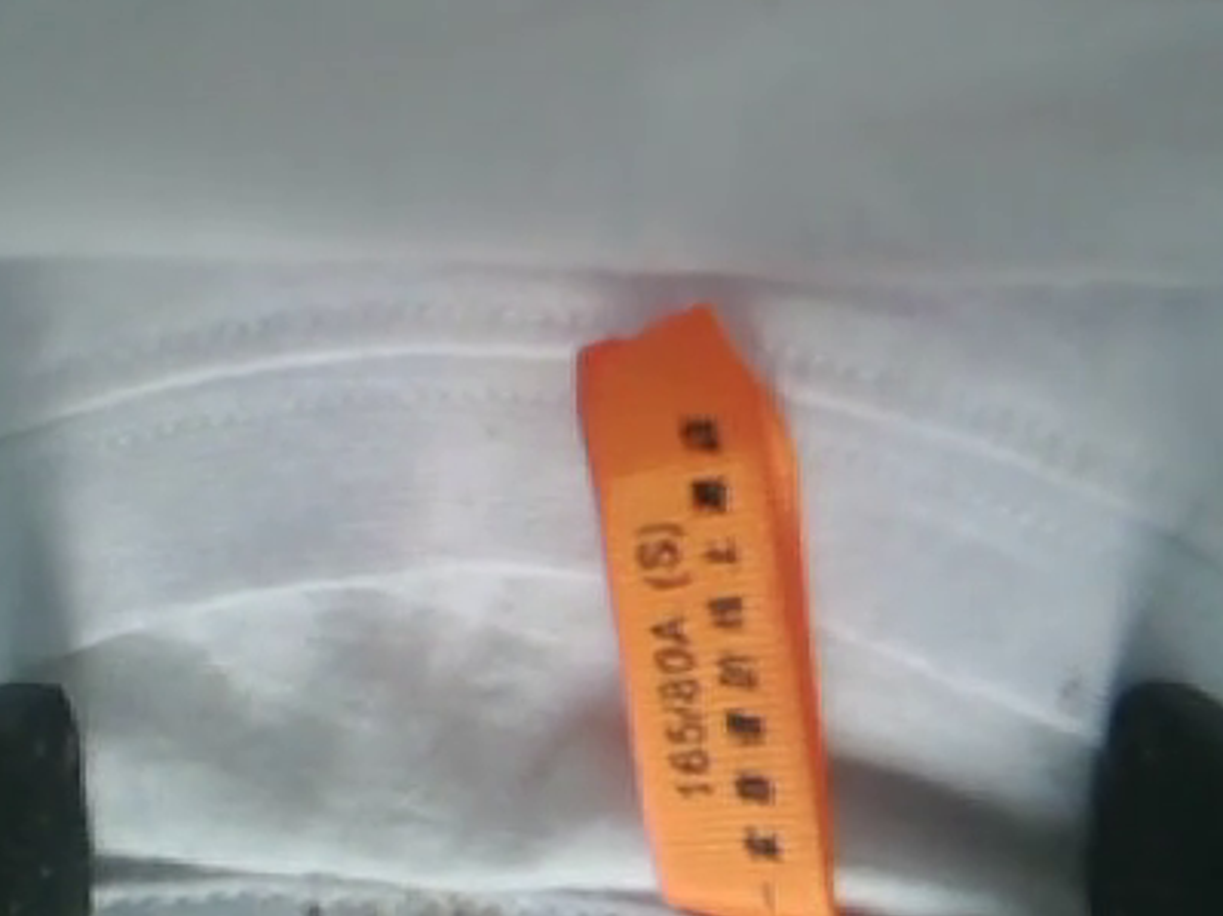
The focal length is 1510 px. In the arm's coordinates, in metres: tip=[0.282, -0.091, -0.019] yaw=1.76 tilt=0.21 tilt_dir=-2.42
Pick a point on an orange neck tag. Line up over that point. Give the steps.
Orange neck tag: pixel (712, 623)
Spot straight below the gripper: (585, 779)
Gap right in the image ≈ 0.009 m
Gap up in the image ≈ 0.017 m
Image right, in the arm's axes = (cos(yaw), sin(yaw)) = (cos(1.76), sin(1.76)) = (-0.188, 0.982)
Image up, in the arm's axes = (-sin(yaw), cos(yaw)) = (-0.982, -0.188)
Move = gap right * image right + gap up * image up = 0.009 * (-0.188, 0.982) + 0.017 * (-0.982, -0.188) = (-0.018, 0.006) m
Target = tip + move = (0.282, -0.091) + (-0.018, 0.006) = (0.264, -0.085) m
Length of the move = sqrt((-0.018)^2 + 0.006^2) = 0.019 m
Lined up to begin with (within 0.02 m)? 0.019 < 0.02, so yes
